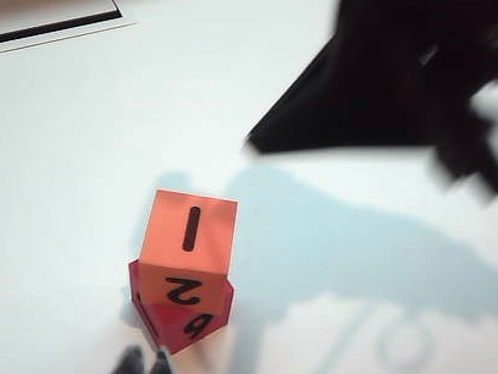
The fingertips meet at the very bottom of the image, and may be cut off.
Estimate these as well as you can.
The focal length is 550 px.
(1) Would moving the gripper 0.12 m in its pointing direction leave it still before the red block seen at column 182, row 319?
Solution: yes
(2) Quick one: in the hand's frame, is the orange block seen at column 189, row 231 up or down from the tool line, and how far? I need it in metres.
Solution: You'd move 0.118 m down.
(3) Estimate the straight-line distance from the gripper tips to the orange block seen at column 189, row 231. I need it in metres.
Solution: Close to 0.226 m.
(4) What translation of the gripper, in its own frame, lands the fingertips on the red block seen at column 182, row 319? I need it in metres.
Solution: It's 0.005 m left, 0.179 m down and 0.184 m forward in the gripper's frame.
